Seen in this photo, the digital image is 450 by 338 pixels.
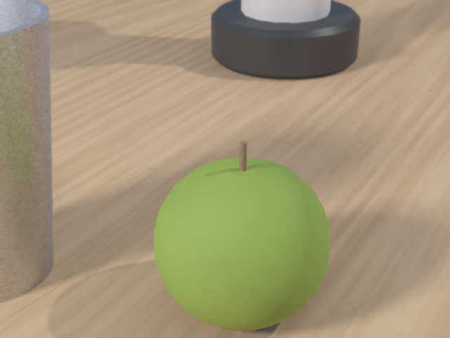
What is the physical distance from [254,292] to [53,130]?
22.2 centimetres

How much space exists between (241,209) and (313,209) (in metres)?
0.026

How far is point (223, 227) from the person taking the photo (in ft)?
0.694

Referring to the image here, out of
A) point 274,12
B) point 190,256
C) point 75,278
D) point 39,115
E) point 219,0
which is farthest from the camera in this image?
point 219,0

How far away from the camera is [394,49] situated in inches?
20.95

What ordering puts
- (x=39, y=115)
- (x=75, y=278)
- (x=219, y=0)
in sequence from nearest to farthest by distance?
(x=39, y=115) → (x=75, y=278) → (x=219, y=0)

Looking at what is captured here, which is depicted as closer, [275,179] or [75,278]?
[275,179]

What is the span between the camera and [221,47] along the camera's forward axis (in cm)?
48.4

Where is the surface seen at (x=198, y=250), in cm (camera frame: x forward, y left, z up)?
(21.3, 0.8, -2.5)

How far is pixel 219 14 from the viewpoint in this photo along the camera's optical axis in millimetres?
492

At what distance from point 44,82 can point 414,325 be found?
0.156m

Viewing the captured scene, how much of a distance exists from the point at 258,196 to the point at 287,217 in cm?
1.1

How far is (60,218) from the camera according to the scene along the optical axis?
12.16 inches

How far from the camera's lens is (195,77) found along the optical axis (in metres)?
0.476

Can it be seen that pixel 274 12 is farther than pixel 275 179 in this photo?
Yes

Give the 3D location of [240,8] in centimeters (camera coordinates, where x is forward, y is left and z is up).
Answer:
(50.6, -1.2, 11.9)

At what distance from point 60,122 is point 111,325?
0.630 feet

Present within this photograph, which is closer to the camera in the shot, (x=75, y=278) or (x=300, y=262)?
(x=300, y=262)

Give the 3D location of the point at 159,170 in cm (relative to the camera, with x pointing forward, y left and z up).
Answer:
(35.1, 3.4, -0.1)

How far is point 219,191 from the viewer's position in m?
0.218

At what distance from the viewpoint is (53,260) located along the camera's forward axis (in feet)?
0.904

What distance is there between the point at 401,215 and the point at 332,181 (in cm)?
4.2

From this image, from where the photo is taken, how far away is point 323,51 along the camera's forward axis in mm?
463
